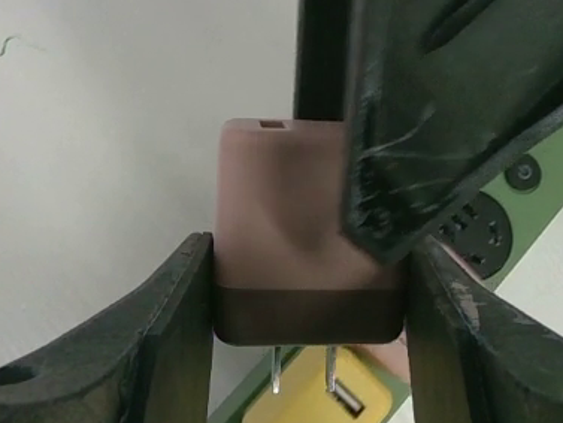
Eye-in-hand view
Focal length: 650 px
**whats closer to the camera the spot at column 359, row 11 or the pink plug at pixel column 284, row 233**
The spot at column 359, row 11 is in front.

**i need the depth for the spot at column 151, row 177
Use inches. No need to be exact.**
10 in from the camera.

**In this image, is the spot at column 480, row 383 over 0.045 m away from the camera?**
Yes

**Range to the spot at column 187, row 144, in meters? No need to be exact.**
I'd say 0.27 m.

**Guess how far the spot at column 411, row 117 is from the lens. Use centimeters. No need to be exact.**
Roughly 10 cm.

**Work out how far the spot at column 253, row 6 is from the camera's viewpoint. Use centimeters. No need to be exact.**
Maybe 28 cm.

